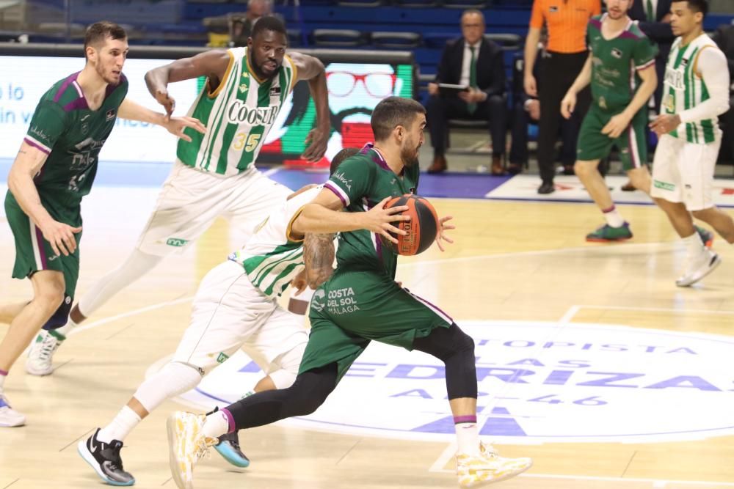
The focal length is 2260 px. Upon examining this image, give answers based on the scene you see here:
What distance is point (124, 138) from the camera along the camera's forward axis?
967 inches

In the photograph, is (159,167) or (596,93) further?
(159,167)

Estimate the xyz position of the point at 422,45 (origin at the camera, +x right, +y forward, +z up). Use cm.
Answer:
(74, 3022, 267)

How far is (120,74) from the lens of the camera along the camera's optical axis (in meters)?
10.5

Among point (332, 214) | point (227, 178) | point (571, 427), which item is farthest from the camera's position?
point (227, 178)

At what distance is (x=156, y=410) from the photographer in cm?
1059

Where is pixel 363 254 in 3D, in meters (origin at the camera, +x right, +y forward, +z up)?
(-0.01, 8.51, -0.04)

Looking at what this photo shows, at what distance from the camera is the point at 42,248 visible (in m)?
10.3

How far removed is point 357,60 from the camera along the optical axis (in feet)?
78.2

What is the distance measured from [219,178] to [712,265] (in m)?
4.36

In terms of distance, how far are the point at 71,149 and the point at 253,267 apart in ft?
4.94

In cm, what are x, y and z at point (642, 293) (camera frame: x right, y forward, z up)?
(184, 1514, -33)

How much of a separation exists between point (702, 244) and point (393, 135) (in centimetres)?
761

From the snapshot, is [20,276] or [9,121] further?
[9,121]

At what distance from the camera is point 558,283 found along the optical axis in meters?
15.7

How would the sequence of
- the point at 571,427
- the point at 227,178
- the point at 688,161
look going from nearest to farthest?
the point at 571,427 < the point at 227,178 < the point at 688,161

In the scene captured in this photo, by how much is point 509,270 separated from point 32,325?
6.69 m

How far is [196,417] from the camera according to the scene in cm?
828

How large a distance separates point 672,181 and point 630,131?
225cm

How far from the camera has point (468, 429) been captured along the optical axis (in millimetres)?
8275

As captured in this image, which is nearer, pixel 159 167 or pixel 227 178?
pixel 227 178

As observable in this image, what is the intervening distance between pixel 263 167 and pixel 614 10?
8177mm

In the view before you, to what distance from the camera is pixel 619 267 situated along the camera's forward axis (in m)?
16.7
